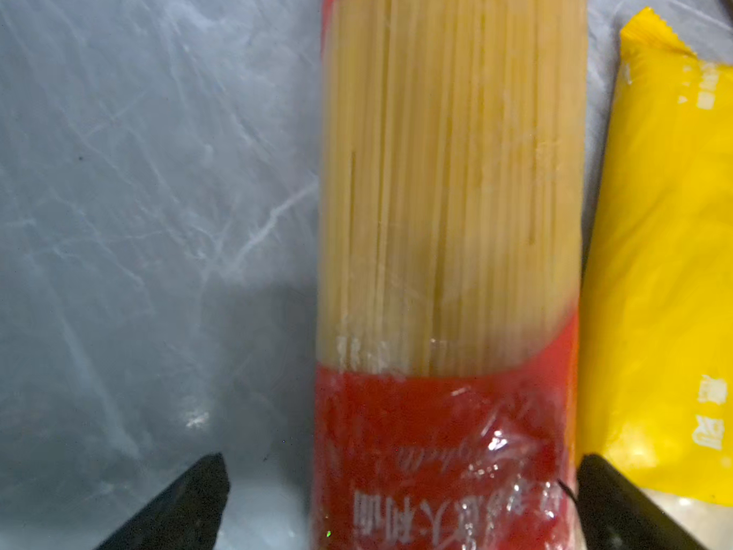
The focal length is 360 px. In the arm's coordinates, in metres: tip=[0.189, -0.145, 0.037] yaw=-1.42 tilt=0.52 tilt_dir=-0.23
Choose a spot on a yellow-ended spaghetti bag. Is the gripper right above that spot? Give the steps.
Yellow-ended spaghetti bag: at (716, 158)
Where the gripper would land: (400, 479)
Error right in the picture ≈ 0.110 m
Error up in the picture ≈ 0.085 m
Picture right, in the arm's axes = (cos(yaw), sin(yaw)) = (cos(-1.42), sin(-1.42)) = (0.150, -0.989)
Picture up, in the arm's axes = (-sin(yaw), cos(yaw)) = (0.989, 0.150)
Move = error right * picture right + error up * picture up = 0.110 * (0.150, -0.989) + 0.085 * (0.989, 0.150) = (0.101, -0.096) m
Goal = tip + move = (0.189, -0.145) + (0.101, -0.096) = (0.290, -0.241) m
Distance to move = sqrt(0.101^2 + (-0.096)^2) = 0.139 m
Lined up (within 0.02 m)? 0.139 >= 0.02, so no
